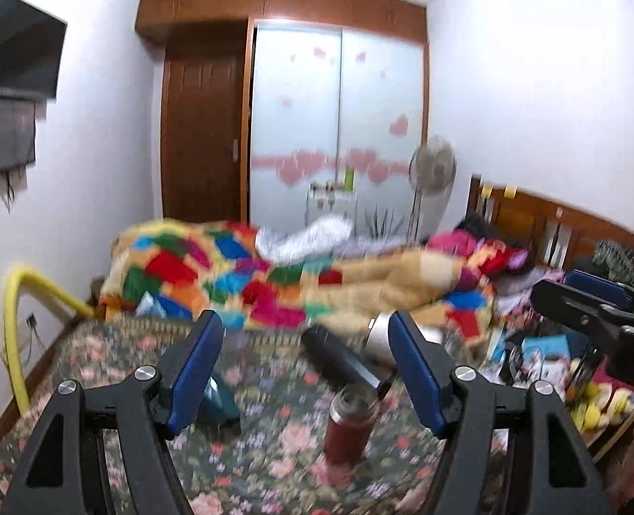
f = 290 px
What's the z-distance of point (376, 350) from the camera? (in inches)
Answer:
19.8 inches
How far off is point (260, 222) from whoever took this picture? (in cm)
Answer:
231.6 centimetres
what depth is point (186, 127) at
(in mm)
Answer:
2433 millimetres
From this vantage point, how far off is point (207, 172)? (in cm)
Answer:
263.2 centimetres
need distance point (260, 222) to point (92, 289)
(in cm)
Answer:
139.7 centimetres
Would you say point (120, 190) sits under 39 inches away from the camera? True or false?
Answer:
false
